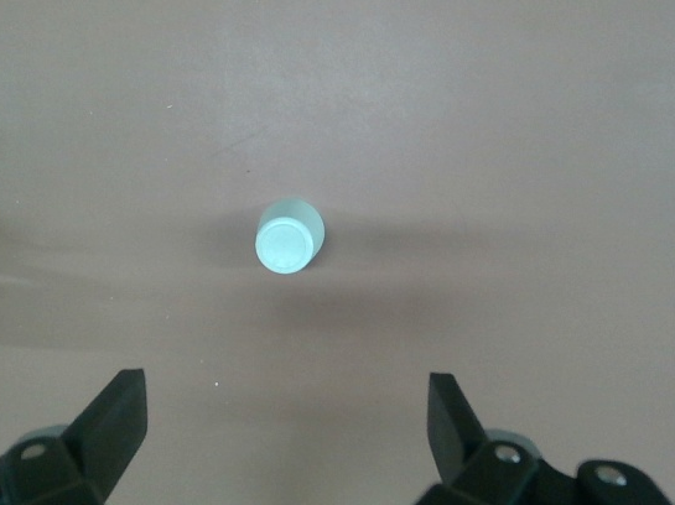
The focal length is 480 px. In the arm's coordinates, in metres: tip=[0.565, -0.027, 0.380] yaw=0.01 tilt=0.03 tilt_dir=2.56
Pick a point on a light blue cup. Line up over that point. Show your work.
Light blue cup: pixel (289, 239)
Where the gripper would land: (318, 237)
Error right in the picture ≈ -0.027 m
Error up in the picture ≈ 0.002 m
Picture right, in the arm's axes = (cos(yaw), sin(yaw)) = (cos(0.01), sin(0.01)) = (1.000, 0.010)
Picture up, in the arm's axes = (-sin(yaw), cos(yaw)) = (-0.010, 1.000)
Move = error right × picture right + error up × picture up = -0.027 × (1.000, 0.010) + 0.002 × (-0.010, 1.000) = (-0.027, 0.002) m
New position = tip + move = (0.565, -0.027) + (-0.027, 0.002) = (0.538, -0.025) m
Distance to move = √((-0.027)² + 0.002²) = 0.027 m
Lined up to begin with (within 0.02 m)? 0.027 ≥ 0.02, so no
